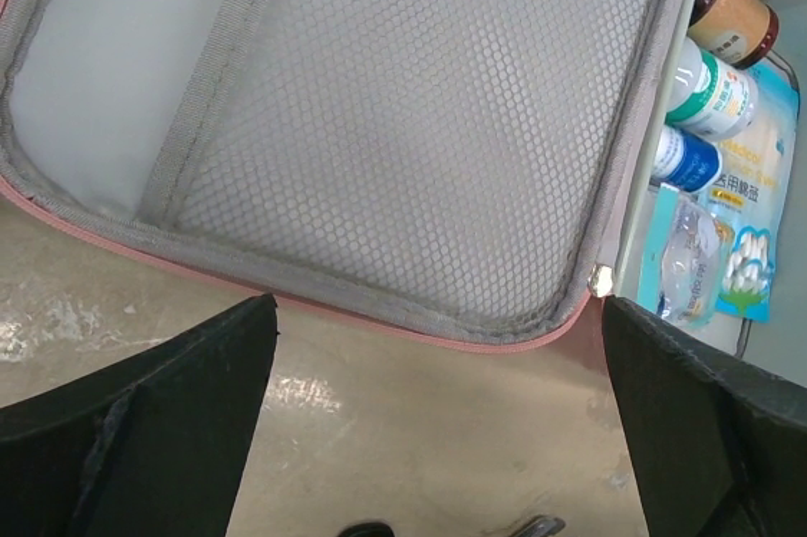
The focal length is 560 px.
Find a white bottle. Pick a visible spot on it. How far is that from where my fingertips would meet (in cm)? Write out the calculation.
Where the fingertips would meet: at (437, 305), depth ≈ 14.8 cm
White bottle: at (712, 96), depth ≈ 30.9 cm
Ahead = object depth − fingertip depth = 30.9 − 14.8 = 16.1 cm
Right of the fingertips ≈ 14.4 cm
Down from the fingertips ≈ -8.9 cm
Straight-line distance = √(ahead² + right² + down²) = √(16.1² + 14.4² + (-8.9)²) = 23.4 cm
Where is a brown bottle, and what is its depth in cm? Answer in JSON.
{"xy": [733, 25], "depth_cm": 31.9}
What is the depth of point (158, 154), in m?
0.181
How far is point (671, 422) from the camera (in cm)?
9.9
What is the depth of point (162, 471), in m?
0.091
